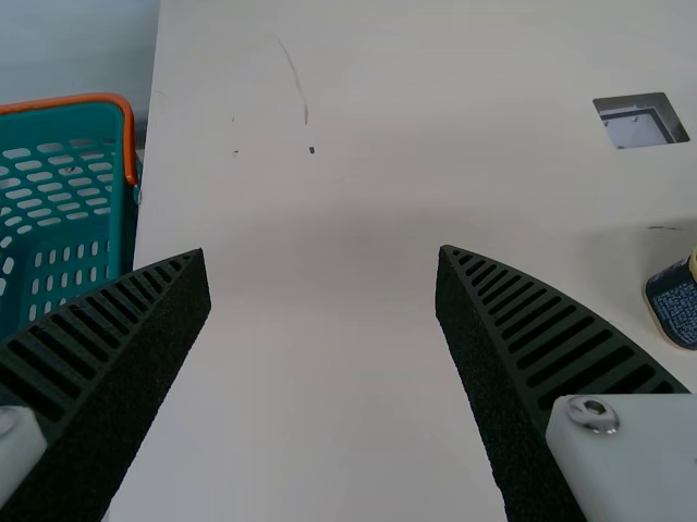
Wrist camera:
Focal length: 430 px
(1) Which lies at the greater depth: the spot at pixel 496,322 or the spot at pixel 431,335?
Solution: The spot at pixel 431,335 is further.
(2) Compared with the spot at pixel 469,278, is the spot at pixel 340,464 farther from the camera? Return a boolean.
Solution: True
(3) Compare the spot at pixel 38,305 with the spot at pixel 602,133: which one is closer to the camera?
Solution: Closer: the spot at pixel 602,133
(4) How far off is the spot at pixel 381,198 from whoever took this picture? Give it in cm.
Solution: It's about 30.7 centimetres away.
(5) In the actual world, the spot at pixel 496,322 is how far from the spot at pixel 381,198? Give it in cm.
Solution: ~21.6 centimetres
